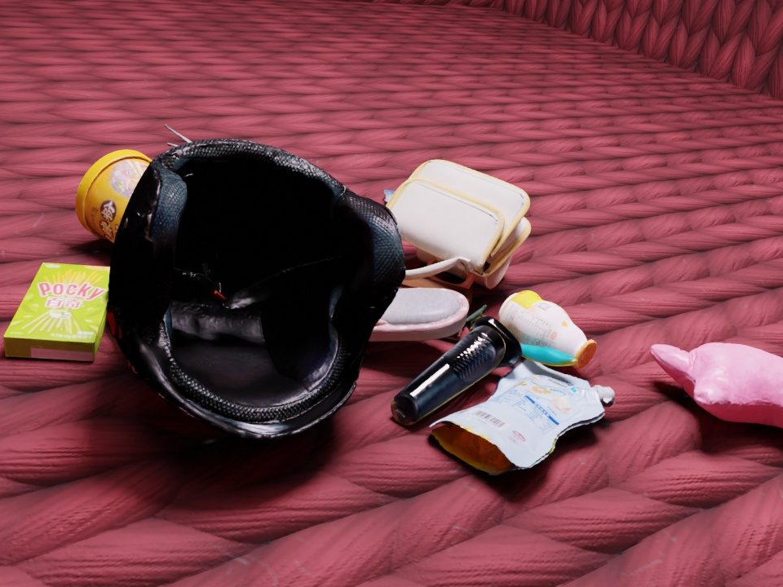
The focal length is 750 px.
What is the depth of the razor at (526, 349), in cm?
80.6
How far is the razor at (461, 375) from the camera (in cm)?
75.3
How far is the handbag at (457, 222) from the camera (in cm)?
91.5
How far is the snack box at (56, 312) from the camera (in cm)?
78.8
